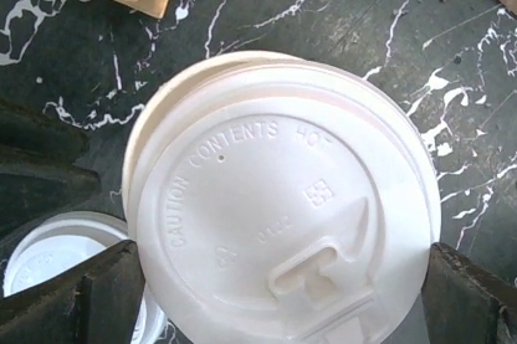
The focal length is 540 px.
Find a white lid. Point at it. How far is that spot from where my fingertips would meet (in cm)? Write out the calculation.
Where the fingertips would meet: pixel (279, 253), depth ≈ 14.9 cm
White lid: pixel (282, 189), depth ≈ 14.0 cm
Ahead = object depth - fingertip depth = 14.0 - 14.9 = -0.9 cm
Right of the fingertips ≈ 0.1 cm
Down from the fingertips ≈ -1.8 cm
Distance = sqrt(ahead^2 + right^2 + down^2) = sqrt((-0.9)^2 + 0.1^2 + (-1.8)^2) = 2.0 cm
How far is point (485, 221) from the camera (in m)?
0.28
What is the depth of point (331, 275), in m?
0.15
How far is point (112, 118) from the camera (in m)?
0.28
